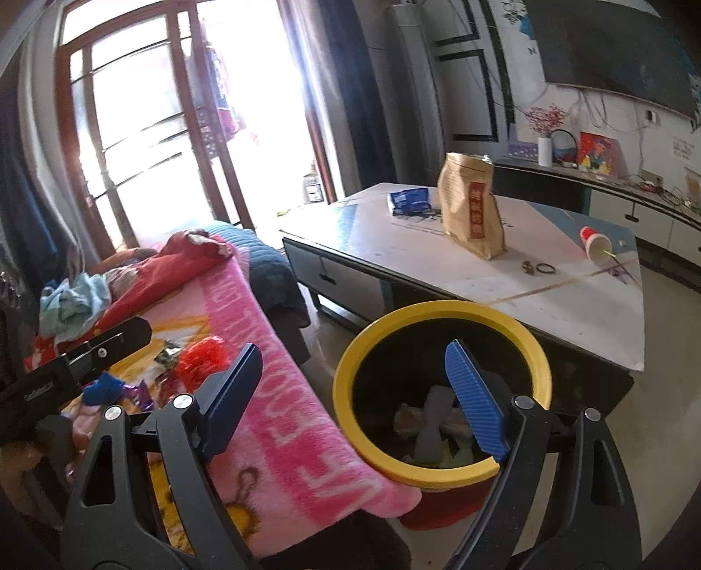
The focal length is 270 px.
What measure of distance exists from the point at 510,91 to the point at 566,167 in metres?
0.716

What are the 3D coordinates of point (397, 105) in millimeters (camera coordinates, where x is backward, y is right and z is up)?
(-1827, 378, 1391)

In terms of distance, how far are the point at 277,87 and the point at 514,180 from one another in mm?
2189

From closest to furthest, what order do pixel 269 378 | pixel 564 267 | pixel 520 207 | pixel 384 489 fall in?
pixel 384 489
pixel 269 378
pixel 564 267
pixel 520 207

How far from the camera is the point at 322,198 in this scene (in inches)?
119.05

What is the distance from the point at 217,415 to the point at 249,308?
0.363 metres

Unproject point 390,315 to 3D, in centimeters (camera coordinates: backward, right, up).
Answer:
(-40.2, 6.0, -5.4)

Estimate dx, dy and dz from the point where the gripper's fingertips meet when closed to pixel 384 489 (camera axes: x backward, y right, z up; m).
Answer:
(-0.050, 0.028, -0.144)

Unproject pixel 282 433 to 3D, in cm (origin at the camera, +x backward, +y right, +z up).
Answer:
(-21.7, -6.3, -14.3)

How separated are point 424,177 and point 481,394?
2275mm

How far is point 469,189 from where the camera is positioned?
0.565 m

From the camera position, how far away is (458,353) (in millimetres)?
104

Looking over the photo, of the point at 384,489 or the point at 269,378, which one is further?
the point at 269,378

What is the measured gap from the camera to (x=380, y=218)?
0.993m

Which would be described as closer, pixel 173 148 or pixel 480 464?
pixel 480 464

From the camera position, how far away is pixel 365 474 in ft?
0.593

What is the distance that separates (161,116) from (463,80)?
2.241 meters

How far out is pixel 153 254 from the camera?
1.121 metres

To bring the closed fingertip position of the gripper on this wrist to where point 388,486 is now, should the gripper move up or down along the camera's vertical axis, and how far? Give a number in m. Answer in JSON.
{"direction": "down", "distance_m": 0.150}

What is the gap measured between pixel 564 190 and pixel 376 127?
1.396 metres

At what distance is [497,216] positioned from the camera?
585 millimetres

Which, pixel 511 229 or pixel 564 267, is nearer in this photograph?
pixel 564 267

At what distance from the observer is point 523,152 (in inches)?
60.96

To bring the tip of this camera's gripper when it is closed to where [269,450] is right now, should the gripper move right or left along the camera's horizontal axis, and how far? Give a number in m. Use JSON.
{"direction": "left", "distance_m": 0.074}

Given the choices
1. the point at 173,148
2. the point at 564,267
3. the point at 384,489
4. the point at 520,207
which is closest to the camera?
the point at 384,489

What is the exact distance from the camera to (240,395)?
0.085 metres

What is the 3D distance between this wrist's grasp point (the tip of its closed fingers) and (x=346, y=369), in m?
0.223
